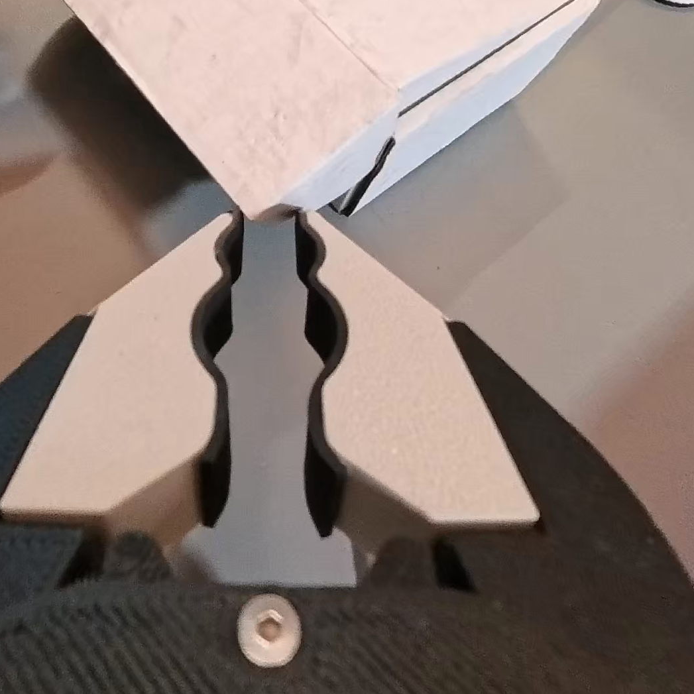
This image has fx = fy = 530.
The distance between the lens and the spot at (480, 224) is 21 centimetres.
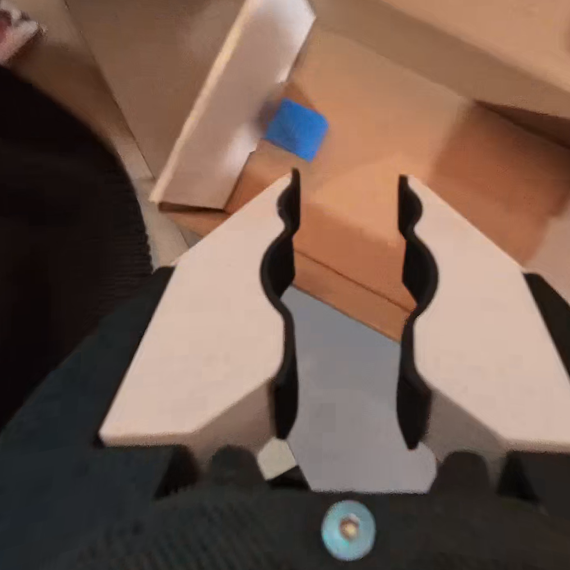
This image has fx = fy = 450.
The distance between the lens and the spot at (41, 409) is 8 centimetres.
